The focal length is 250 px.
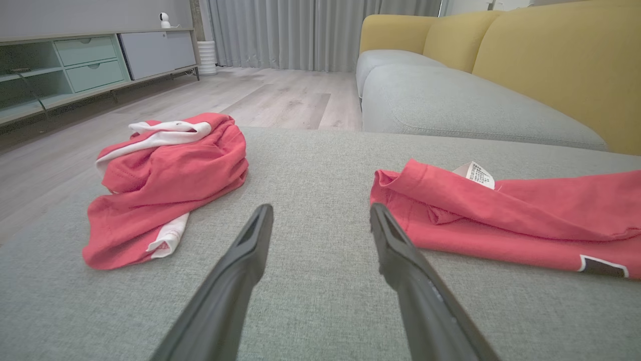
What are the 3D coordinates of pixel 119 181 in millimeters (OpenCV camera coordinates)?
(-173, -9, 205)

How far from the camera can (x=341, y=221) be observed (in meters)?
0.218

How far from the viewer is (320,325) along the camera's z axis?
150mm

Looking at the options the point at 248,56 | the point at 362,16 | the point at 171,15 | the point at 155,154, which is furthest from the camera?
the point at 248,56

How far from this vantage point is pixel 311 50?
10.885ft

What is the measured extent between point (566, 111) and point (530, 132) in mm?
357

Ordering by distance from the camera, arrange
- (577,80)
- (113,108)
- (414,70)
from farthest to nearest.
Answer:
1. (113,108)
2. (414,70)
3. (577,80)

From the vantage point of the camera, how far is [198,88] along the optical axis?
2.301m

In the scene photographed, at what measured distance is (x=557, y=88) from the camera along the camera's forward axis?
0.790 metres

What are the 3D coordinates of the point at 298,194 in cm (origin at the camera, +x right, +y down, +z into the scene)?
(-2.3, 0.2, 25.0)

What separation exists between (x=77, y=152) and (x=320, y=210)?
5.007ft

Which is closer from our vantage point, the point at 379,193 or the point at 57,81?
the point at 379,193

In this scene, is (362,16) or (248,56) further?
(248,56)

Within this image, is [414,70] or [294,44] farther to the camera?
[294,44]

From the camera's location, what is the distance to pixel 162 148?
219 millimetres

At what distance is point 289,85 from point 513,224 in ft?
8.665

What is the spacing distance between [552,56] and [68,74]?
7.788 feet

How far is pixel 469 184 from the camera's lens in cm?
20.7

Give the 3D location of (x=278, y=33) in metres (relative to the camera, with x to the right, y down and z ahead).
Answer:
(-0.573, -2.128, 3.253)

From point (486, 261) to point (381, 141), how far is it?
240 mm

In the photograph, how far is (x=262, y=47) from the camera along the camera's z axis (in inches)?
132.50

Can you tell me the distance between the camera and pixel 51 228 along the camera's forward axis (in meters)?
0.220

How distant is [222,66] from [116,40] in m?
2.029
